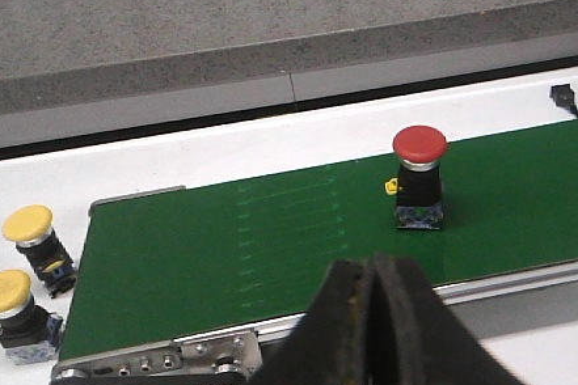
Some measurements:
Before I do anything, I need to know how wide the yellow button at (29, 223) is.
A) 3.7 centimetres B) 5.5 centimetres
A
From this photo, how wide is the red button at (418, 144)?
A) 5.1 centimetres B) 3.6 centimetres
B
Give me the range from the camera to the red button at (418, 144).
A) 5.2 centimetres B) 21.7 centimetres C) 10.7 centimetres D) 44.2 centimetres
D
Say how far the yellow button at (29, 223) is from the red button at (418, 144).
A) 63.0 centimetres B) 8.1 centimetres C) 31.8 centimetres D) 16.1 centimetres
C
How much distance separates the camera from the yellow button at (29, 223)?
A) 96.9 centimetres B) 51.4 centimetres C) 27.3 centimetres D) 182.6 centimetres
B
